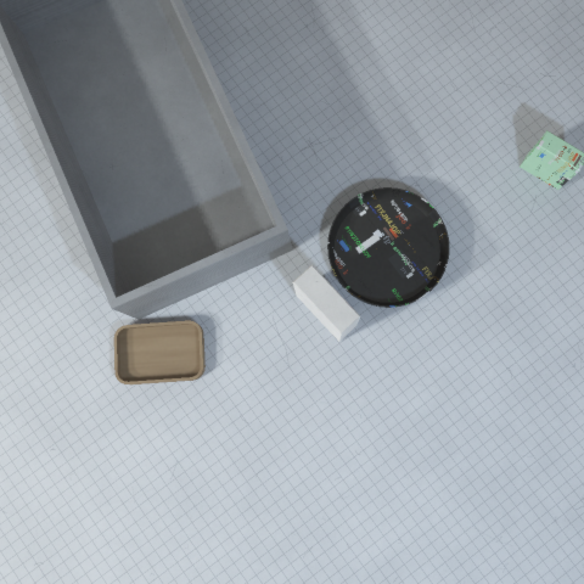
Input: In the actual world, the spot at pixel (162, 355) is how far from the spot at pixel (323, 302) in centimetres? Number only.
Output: 15
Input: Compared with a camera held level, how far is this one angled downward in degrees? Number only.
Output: 81
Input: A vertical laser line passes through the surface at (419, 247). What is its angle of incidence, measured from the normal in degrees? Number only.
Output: 0
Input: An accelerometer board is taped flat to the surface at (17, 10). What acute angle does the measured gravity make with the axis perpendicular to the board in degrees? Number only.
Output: 90
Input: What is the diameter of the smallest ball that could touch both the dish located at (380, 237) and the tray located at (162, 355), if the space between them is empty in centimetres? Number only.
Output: 12
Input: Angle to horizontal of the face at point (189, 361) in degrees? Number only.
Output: 0
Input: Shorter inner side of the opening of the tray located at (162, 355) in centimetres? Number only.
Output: 4
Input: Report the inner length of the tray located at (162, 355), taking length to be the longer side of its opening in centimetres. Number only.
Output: 7
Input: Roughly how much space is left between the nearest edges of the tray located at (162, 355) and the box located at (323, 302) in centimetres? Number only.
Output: 8
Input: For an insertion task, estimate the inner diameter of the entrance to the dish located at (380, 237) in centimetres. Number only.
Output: 10
